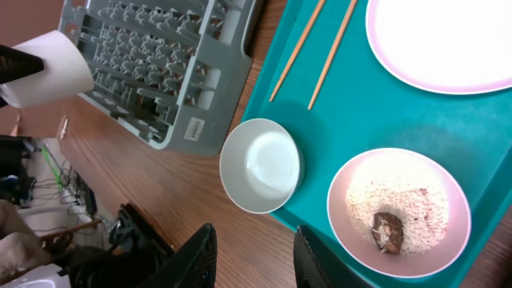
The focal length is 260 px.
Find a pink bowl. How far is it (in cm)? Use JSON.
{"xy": [413, 266], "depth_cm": 24.2}
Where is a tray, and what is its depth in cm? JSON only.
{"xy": [372, 113], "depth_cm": 30.1}
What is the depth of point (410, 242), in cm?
25.5
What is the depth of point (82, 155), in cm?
70.7
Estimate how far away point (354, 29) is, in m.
0.32
